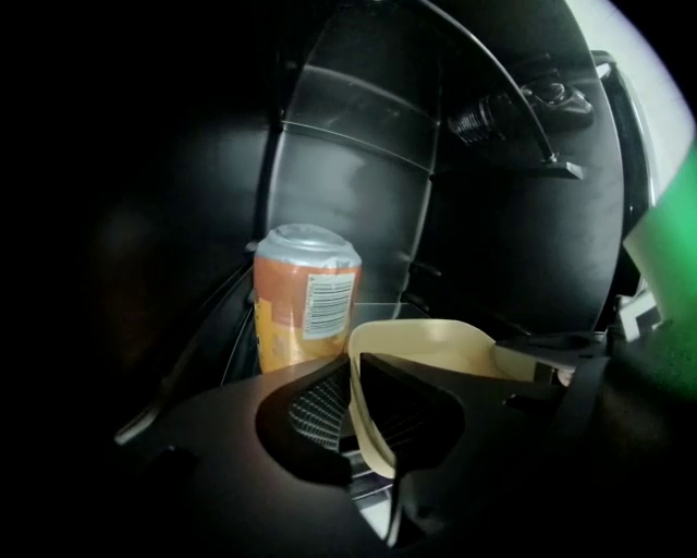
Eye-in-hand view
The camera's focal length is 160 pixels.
**Give me the depth of the cream plastic container at 436,346.**
155 millimeters.

**How far into the scene is pixel 264,173, counting from the camera?**
197 millimeters.

**How much further from the camera does pixel 395,145 appear to be than pixel 303,129?**
47 millimeters.

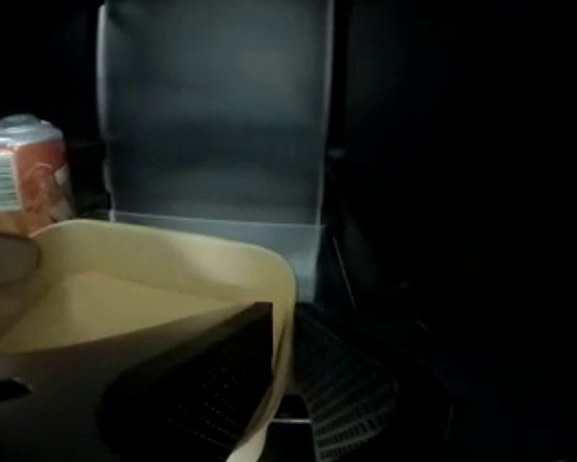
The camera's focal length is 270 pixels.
**Give me the depth of pixel 60,302.**
150 millimeters.

**How far into the scene is pixel 323,248, counting from the camera?**
342 millimeters.

